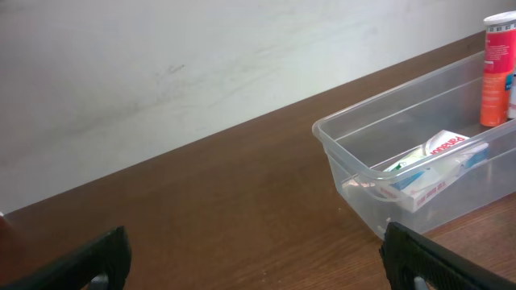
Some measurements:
How far are you from the container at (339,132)? Measure from the fingertips.
Answer:
0.251 metres
